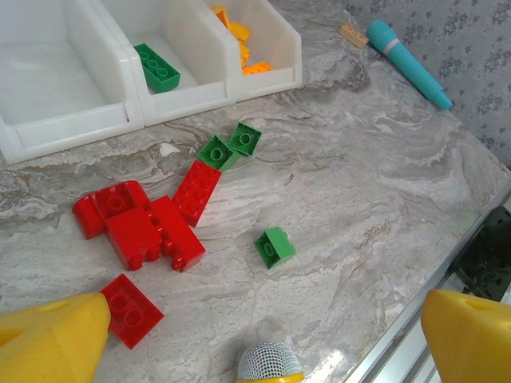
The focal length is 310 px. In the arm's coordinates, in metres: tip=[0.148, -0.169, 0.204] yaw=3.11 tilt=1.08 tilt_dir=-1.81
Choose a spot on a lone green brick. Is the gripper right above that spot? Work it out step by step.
Lone green brick: pixel (274, 247)
Where the gripper would land: (176, 367)
Offset right in the image: about 0.073 m
Offset up in the image: about 0.102 m
Image right, in the arm's axes = (cos(yaw), sin(yaw)) = (cos(3.11), sin(3.11)) = (-1.000, 0.032)
Image up, in the arm's axes = (-sin(yaw), cos(yaw)) = (-0.032, -1.000)
Move = offset right * image right + offset up * image up = 0.073 * (-1.000, 0.032) + 0.102 * (-0.032, -1.000) = (-0.076, -0.100) m
Goal = tip + move = (0.148, -0.169) + (-0.076, -0.100) = (0.072, -0.269) m
Distance to move = sqrt((-0.076)^2 + (-0.100)^2) = 0.126 m
Lined up (within 0.02 m)? 0.126 >= 0.02, so no
